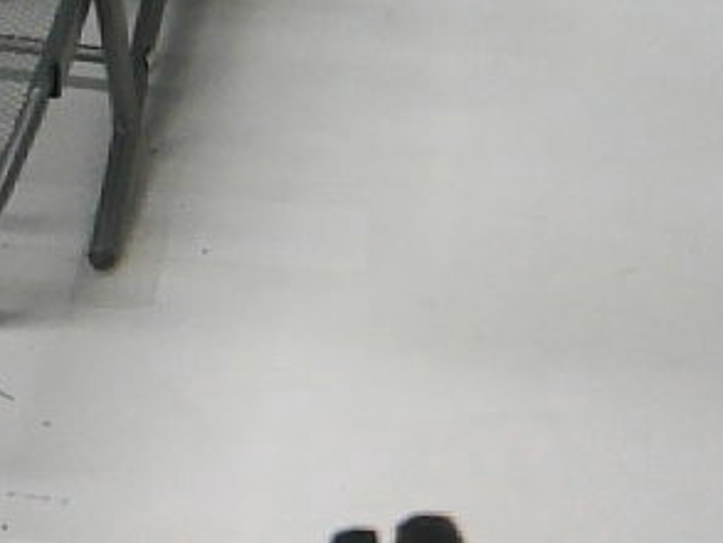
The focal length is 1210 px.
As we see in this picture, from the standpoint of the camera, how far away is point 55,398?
418 millimetres

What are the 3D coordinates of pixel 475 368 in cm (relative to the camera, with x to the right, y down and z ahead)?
(4.0, 3.5, 42.9)

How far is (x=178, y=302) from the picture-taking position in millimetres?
441

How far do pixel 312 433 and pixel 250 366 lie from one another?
0.034m

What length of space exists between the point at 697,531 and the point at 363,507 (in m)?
0.109

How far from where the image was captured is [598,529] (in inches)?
15.59

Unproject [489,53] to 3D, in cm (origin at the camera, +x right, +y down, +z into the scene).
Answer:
(5.5, -9.3, 51.7)

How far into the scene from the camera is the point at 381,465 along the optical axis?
1.335 ft

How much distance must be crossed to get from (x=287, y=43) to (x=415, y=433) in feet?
0.623

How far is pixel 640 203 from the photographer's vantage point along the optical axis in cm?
47.3

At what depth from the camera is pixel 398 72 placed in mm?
509

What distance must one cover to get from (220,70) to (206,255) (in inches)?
3.71

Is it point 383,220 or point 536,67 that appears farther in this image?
point 536,67

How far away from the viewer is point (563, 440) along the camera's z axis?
0.414 meters

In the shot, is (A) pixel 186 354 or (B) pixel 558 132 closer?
(A) pixel 186 354

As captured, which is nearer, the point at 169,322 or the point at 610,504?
the point at 610,504

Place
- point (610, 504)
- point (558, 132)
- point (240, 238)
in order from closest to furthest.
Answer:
point (610, 504)
point (240, 238)
point (558, 132)

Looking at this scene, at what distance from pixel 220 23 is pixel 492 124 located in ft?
0.412

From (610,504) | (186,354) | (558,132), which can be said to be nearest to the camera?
(610,504)

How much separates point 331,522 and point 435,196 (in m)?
0.141

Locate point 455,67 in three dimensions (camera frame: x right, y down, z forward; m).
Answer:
(0.040, -0.086, 0.512)

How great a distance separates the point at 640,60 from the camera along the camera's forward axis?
1.695 ft

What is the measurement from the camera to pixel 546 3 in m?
0.534
